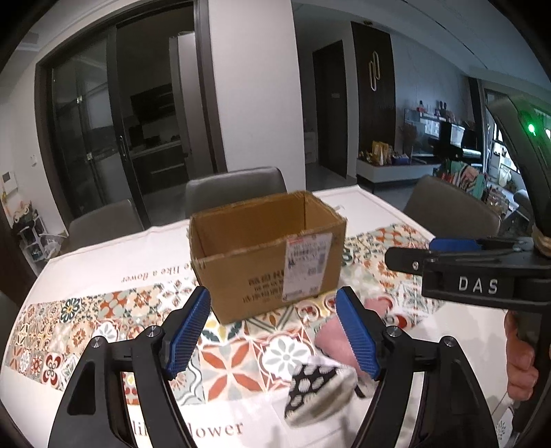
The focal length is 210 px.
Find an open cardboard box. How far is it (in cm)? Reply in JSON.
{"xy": [271, 255], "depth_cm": 28.6}
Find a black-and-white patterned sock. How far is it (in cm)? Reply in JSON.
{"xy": [318, 387], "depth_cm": 18.8}
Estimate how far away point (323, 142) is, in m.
3.316
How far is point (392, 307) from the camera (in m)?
0.330
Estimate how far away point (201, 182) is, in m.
0.706
